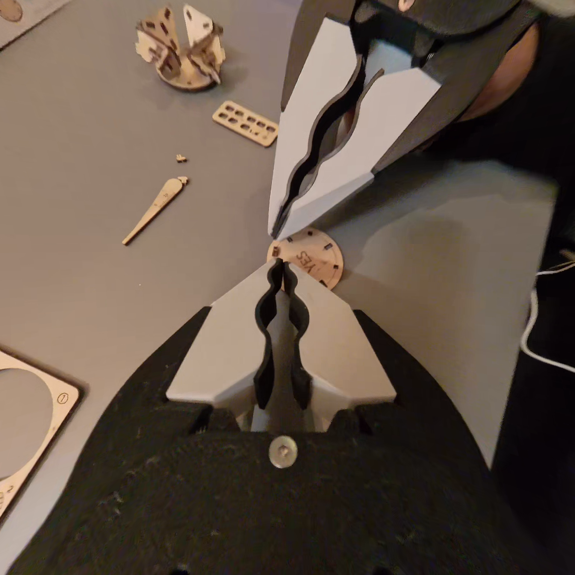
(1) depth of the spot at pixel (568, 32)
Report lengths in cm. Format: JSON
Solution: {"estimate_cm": 15.4}
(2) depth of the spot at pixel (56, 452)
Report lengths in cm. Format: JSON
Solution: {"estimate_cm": 12.4}
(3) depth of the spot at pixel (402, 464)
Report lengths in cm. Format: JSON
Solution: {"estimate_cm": 4.8}
